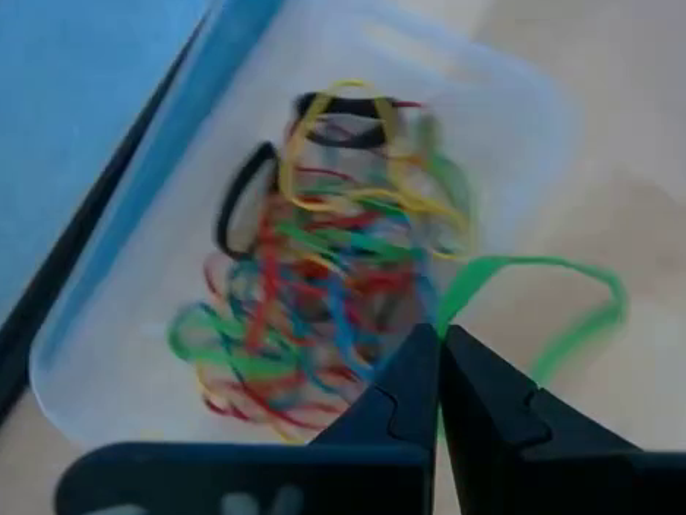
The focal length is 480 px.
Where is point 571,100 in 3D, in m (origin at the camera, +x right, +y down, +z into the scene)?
(0.114, -0.079, 0.229)

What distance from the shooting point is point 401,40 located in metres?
0.246

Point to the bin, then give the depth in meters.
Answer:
[127, 290], 0.267 meters

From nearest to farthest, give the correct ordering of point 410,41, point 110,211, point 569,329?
point 569,329 → point 410,41 → point 110,211

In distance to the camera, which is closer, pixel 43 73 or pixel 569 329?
pixel 569 329

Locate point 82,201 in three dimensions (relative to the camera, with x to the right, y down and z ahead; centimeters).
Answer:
(-14.3, -3.1, 27.1)

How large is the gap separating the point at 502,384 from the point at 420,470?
4.3 centimetres

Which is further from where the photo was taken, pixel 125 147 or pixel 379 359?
pixel 125 147

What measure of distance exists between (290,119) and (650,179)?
18.4 cm

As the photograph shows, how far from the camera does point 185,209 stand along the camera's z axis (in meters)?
0.263

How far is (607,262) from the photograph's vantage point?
22.1 cm

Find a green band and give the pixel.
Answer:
[550, 294]

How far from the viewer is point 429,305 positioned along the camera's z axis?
0.229 metres

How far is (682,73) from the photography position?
0.220 metres

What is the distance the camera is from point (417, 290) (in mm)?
227

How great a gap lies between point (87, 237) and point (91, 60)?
0.100 metres

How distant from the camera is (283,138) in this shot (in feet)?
0.834

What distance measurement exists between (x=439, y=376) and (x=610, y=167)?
196 millimetres

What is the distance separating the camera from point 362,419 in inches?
2.48
